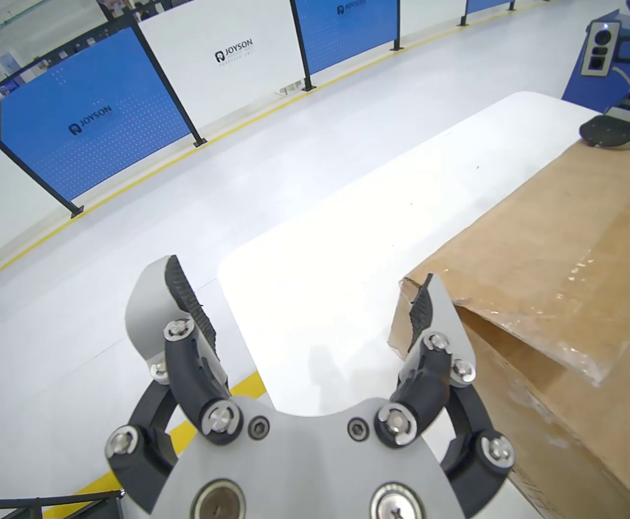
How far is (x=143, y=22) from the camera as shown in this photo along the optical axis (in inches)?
65.26

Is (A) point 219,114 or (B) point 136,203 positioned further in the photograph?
(A) point 219,114

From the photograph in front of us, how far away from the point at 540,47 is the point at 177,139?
405.3cm

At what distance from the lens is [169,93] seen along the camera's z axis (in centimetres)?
202.9

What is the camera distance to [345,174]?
1606mm

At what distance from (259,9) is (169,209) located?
1978 mm

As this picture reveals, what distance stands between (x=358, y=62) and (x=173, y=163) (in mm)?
2457

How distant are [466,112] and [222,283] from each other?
2.26 m

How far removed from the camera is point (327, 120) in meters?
2.10

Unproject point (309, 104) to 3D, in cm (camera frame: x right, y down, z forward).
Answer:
(5.2, -162.9, 237.8)

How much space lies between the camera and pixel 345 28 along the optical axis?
2404mm

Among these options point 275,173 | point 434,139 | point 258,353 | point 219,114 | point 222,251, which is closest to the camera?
point 258,353

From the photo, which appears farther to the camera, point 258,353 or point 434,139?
point 434,139

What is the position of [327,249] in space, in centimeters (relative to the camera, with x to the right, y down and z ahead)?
(4.1, -2.4, 42.7)

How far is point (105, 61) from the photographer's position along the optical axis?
1.68 m

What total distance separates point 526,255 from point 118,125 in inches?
112.27

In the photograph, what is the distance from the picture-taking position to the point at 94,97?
5.844 ft

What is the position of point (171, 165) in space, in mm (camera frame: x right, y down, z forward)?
(-1310, -952, 2263)

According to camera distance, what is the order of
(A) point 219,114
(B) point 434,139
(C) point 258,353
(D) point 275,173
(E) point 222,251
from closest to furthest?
(C) point 258,353, (B) point 434,139, (E) point 222,251, (D) point 275,173, (A) point 219,114

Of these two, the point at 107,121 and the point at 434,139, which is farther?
the point at 107,121

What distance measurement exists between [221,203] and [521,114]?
64.88 inches

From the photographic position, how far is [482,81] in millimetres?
1955

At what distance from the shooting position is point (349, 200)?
1.605 feet
